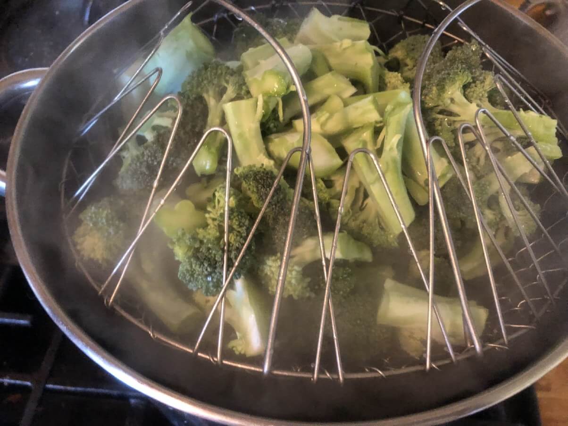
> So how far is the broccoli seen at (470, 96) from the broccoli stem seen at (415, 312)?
5.4 inches
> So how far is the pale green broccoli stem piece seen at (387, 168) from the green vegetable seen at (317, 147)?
1.6 inches
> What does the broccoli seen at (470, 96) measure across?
2.4 inches
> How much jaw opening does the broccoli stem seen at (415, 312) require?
1.0 inches
